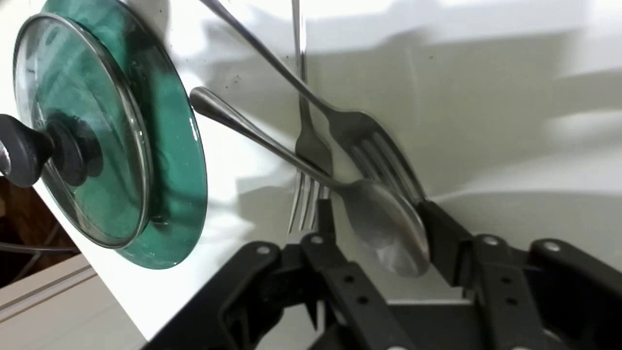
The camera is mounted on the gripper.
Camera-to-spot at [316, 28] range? Around 176 mm.
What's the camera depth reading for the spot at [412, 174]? Around 168 mm.
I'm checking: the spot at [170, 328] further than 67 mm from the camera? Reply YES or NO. YES.
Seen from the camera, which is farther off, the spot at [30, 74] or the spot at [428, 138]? The spot at [30, 74].
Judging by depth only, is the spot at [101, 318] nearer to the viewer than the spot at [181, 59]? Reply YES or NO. NO.
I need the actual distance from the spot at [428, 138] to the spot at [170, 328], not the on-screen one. Around 127 mm.
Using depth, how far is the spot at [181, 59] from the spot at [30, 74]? Around 167 mm.
